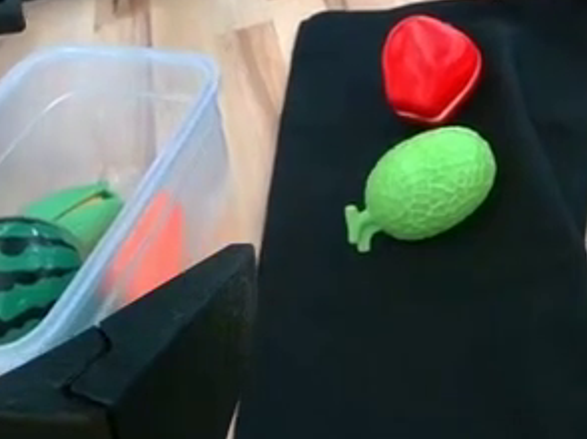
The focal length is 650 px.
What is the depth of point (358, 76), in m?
0.42
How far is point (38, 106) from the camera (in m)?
0.35
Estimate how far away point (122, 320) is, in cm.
7.6
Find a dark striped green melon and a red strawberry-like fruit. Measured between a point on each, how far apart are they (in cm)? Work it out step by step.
Dark striped green melon: pixel (2, 274), depth ≈ 25.3 cm
Red strawberry-like fruit: pixel (432, 62), depth ≈ 36.6 cm
Difference in the image plane ≈ 20.4 cm
Depth difference = 36.6 − 25.3 = 11.3 cm
Total distance = √(difference in the image plane² + depth difference²) = √(20.4² + 11.3²) = 23.3 cm
